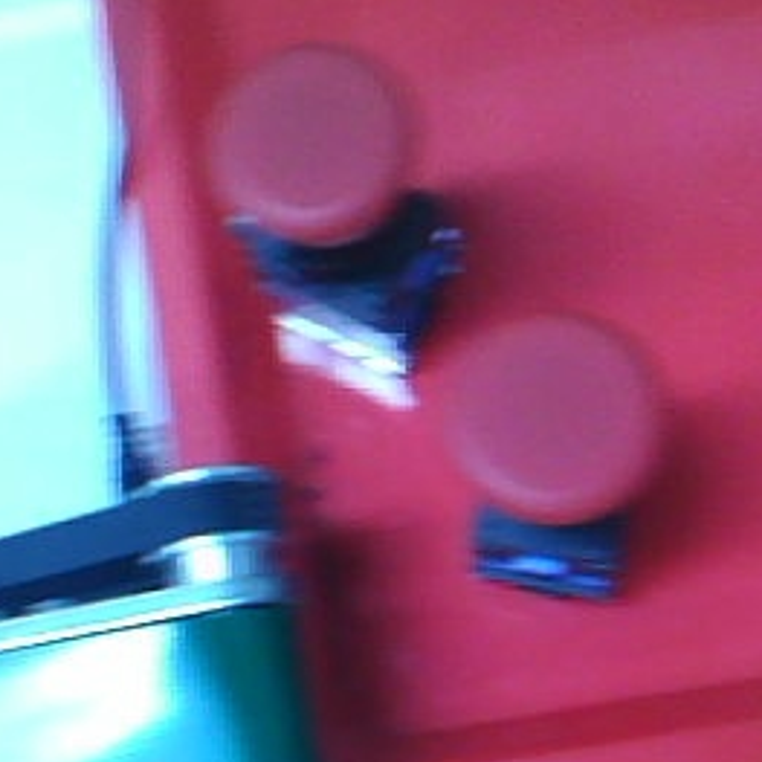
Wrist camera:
The estimated width of the red button at column 557, row 409 is 4 cm.
